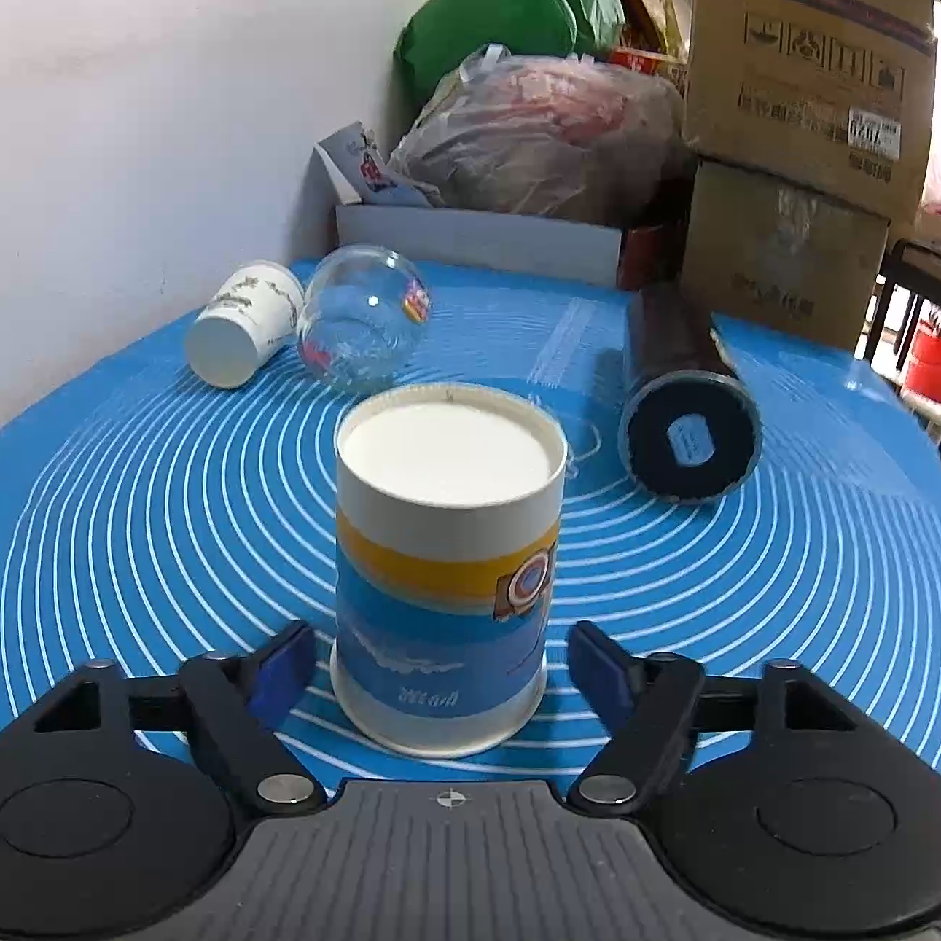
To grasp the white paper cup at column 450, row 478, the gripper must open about 4.8 centimeters.
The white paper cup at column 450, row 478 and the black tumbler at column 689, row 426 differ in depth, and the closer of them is the white paper cup.
